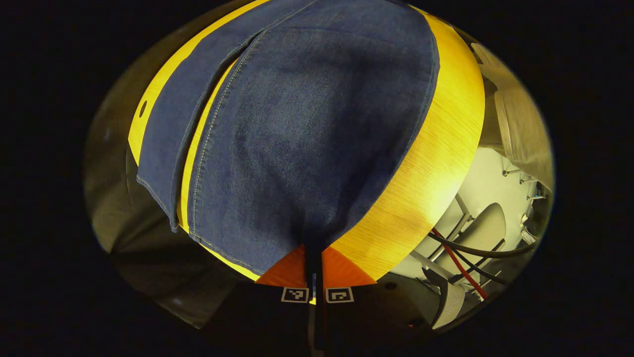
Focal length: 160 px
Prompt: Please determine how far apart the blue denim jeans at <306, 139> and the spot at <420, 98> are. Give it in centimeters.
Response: Approx. 10.1 centimeters.

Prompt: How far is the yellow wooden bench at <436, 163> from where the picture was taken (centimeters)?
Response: Approx. 10.3 centimeters.

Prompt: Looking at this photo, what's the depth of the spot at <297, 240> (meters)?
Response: Approx. 0.133 meters.

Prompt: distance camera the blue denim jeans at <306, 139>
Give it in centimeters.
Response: Approx. 11.5 centimeters.

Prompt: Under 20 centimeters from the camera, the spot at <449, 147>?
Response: Yes.

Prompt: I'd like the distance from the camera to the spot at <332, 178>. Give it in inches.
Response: Approx. 4.8 inches.

